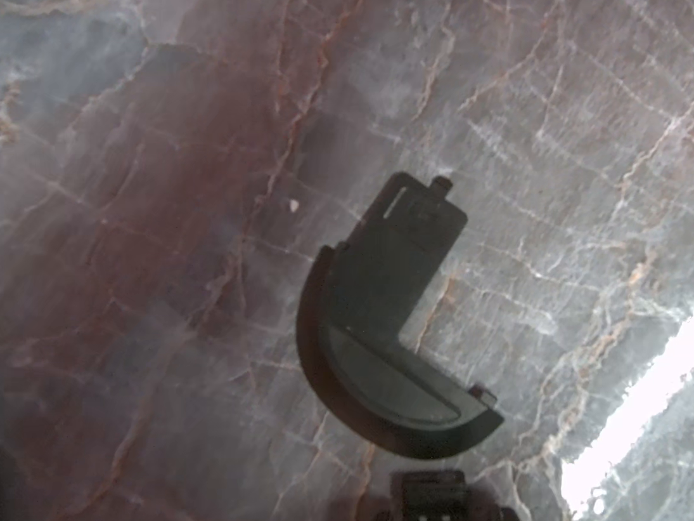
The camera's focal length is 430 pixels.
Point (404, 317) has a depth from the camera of 4 in.
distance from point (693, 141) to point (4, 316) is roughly 7 in
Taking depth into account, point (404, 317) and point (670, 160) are 3 in apart.
